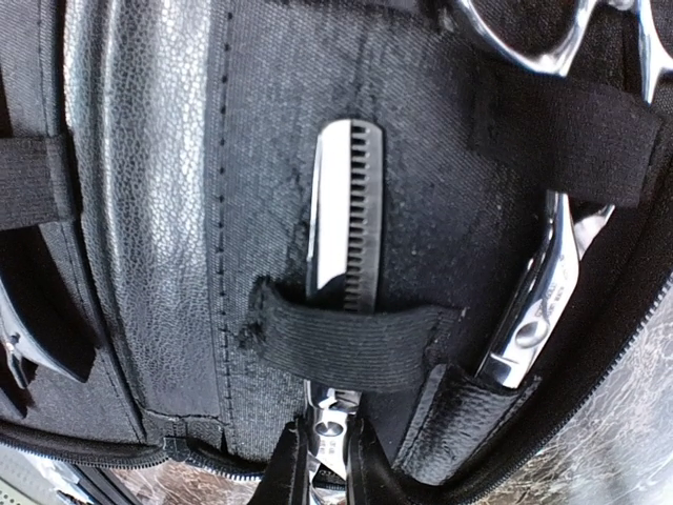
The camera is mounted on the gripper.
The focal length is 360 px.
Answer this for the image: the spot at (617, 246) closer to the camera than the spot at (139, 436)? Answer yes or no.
yes
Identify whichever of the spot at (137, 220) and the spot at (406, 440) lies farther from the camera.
the spot at (406, 440)
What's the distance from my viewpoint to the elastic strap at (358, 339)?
64 mm
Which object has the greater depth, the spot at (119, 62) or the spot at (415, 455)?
the spot at (415, 455)
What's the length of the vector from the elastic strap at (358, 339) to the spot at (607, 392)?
97 mm
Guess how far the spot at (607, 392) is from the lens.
89 mm
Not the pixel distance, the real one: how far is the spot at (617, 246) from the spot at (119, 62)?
101 mm
